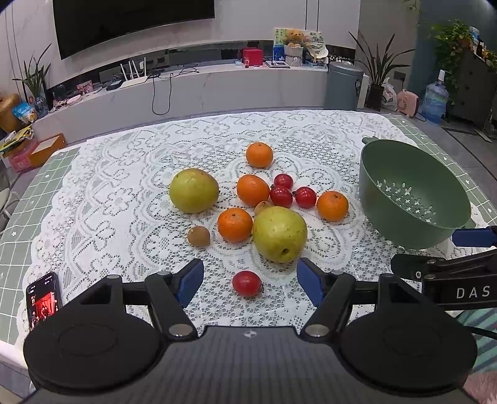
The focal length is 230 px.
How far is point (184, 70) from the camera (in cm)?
139.6
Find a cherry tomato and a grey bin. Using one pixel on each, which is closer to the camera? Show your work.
Cherry tomato: pixel (245, 282), depth ≈ 23.0 cm
Grey bin: pixel (344, 82), depth ≈ 127.1 cm
Compare the depths: 23.0 < 127.1
Closer: cherry tomato
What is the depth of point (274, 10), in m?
1.225
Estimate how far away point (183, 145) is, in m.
0.460
